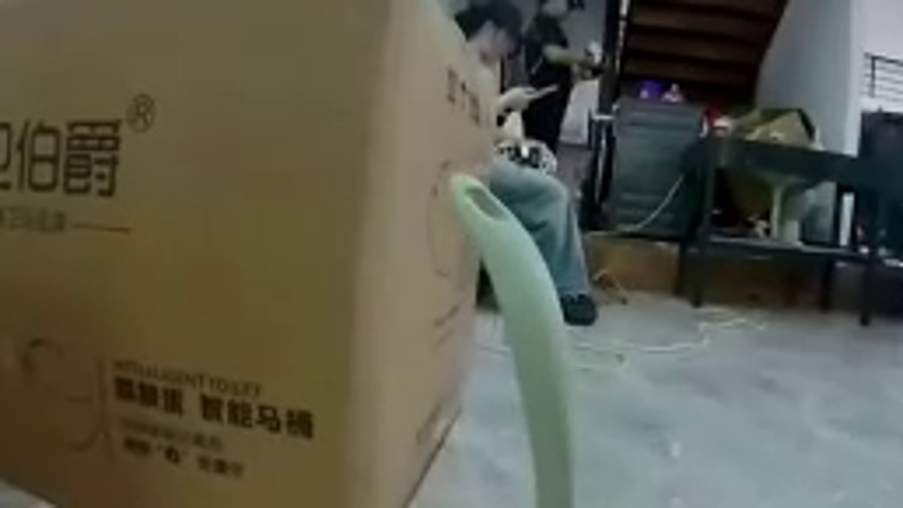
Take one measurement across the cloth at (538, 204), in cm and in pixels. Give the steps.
Physical span ≈ 54.9 cm
Edges: (510, 161), (591, 284)
Apparent span = √((591 - 510)² + (284 - 161)²) = 147 px
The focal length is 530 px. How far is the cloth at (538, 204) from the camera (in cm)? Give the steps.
Distance = focal length × physical span / apparent span = 530 × 54.9 / 147 = 197.9 cm
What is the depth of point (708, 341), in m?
1.84
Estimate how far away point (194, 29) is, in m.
0.41
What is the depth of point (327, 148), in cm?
42.5
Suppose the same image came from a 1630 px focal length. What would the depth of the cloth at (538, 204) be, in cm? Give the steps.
Distance = focal length × physical span / apparent span = 1630 × 54.9 / 147 = 608.8 cm
